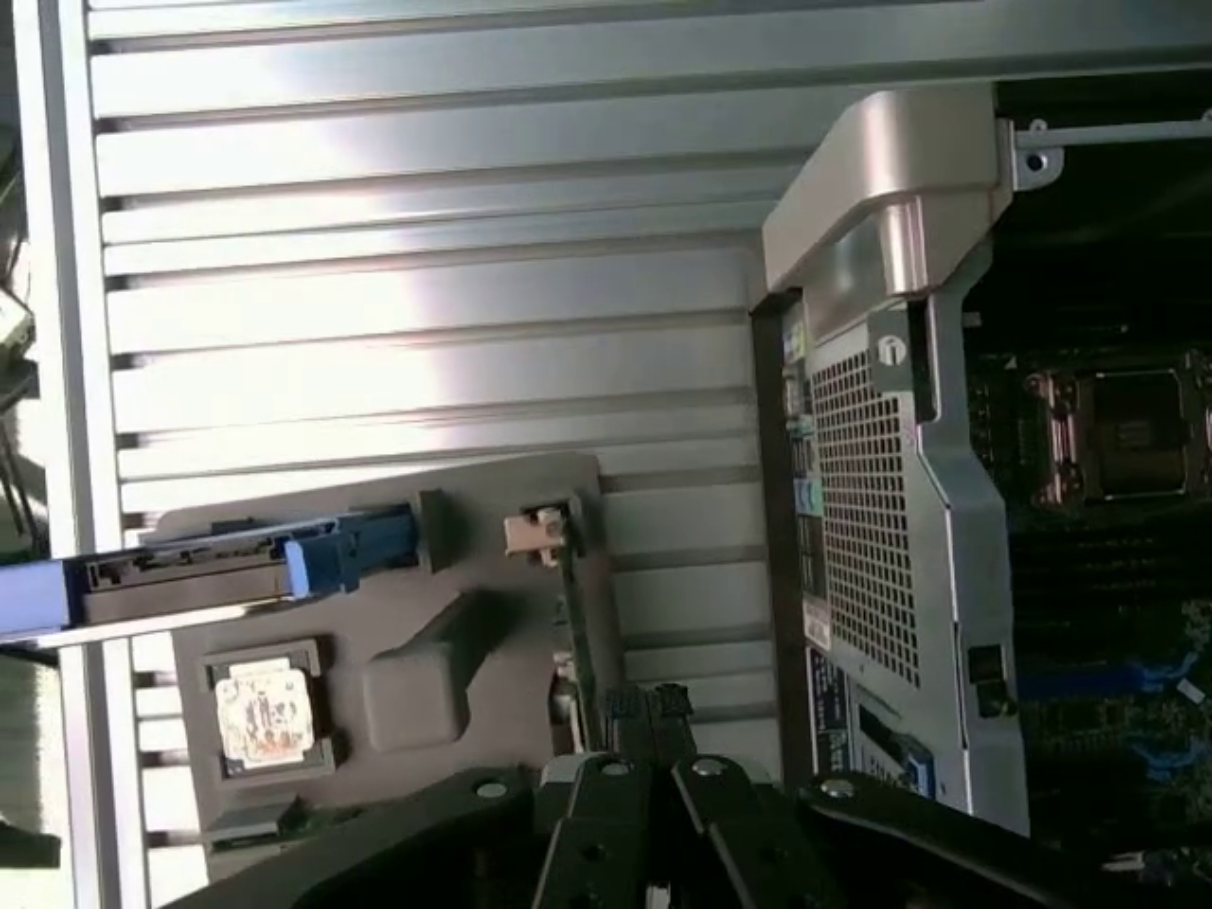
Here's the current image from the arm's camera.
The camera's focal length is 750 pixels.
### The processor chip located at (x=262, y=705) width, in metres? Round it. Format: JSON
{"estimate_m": 0.04}

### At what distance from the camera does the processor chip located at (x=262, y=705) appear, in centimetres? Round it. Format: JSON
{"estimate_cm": 35}

